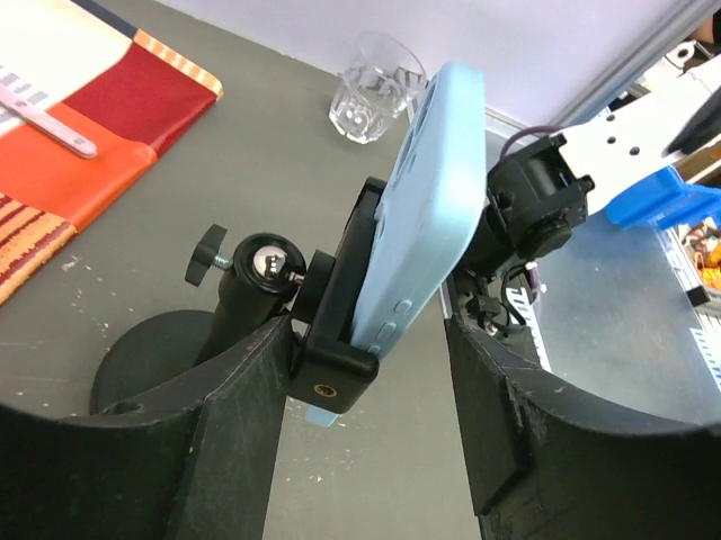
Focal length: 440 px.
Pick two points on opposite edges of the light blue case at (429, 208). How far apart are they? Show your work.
Real size ~ 8.2 cm
Endpoints: (373, 352), (481, 78)
Size in the image = sqrt((481 - 373)**2 + (352 - 78)**2) = 295 px
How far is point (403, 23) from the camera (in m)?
0.553
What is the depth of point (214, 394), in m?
0.083
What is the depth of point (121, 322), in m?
0.287
